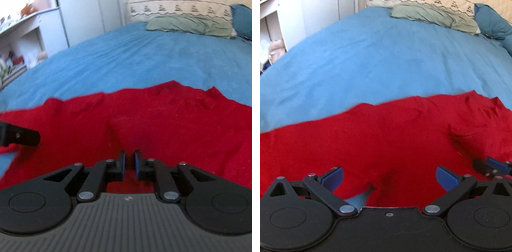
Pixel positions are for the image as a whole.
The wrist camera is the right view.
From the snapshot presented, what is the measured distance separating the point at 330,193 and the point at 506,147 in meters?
0.286

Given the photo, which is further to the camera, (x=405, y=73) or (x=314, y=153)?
(x=405, y=73)

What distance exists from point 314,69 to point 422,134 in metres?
0.310

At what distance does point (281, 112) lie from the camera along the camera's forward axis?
23.3 centimetres

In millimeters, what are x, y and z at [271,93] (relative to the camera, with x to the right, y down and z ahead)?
(-280, -83, 262)

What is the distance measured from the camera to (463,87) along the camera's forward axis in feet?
1.007

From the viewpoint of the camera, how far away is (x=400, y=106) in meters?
0.244

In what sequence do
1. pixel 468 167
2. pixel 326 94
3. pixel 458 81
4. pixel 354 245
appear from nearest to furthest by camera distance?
pixel 354 245 → pixel 468 167 → pixel 326 94 → pixel 458 81

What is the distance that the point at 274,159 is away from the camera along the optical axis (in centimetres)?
17.5

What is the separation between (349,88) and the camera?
0.277 m

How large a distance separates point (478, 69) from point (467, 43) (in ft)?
1.048

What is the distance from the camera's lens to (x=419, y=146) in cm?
20.0

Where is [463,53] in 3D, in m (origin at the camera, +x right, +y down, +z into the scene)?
(0.295, -0.285, 0.448)

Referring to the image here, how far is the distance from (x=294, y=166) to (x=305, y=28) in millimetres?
840

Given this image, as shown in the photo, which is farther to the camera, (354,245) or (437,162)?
(437,162)

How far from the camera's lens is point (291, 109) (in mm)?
239

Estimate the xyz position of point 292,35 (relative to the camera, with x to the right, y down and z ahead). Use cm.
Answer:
(-49.6, -48.4, 52.7)

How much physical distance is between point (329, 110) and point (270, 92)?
0.195 metres

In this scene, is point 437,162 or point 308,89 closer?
point 437,162

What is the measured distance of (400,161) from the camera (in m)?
0.186

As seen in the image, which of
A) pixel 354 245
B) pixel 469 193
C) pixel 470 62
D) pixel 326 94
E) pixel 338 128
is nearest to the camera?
pixel 354 245

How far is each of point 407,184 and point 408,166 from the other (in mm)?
26

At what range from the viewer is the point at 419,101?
25.4 centimetres
